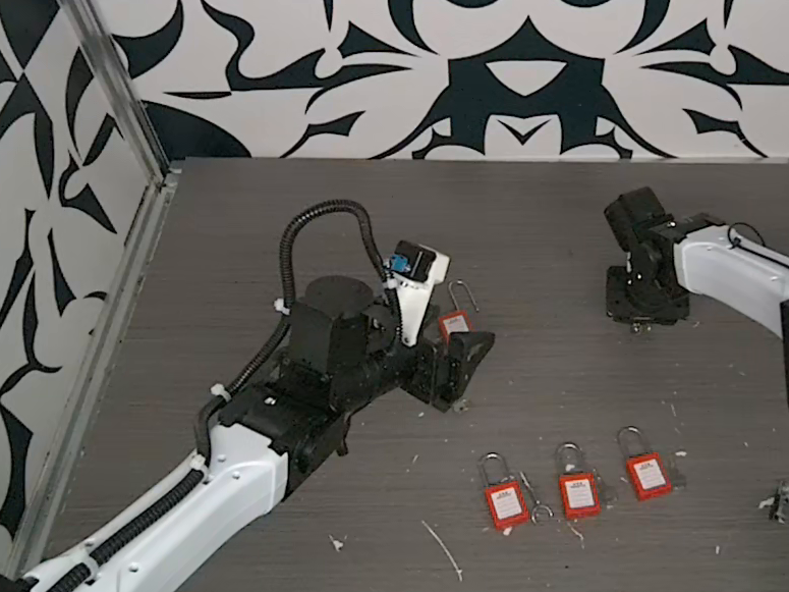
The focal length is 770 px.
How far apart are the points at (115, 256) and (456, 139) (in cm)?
56.1
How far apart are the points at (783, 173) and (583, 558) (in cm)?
75.1
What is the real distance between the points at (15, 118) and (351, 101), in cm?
45.1
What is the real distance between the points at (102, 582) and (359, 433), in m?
0.32
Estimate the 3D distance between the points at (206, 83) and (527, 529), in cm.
79.0
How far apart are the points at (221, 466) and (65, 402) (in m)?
0.62
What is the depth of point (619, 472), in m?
0.91
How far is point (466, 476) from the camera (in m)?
0.91
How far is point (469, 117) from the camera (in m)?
1.23
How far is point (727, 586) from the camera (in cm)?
84.6
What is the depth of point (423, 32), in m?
1.11
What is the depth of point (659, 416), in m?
0.97
